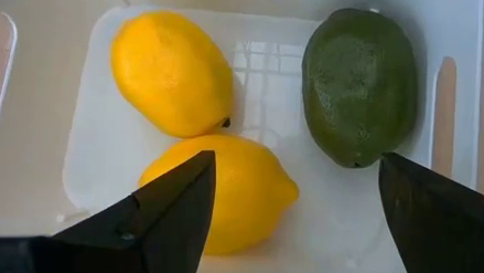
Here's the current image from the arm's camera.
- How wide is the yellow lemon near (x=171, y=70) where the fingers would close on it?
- roughly 0.065 m
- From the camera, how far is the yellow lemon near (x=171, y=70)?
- Looks like 0.157 m.
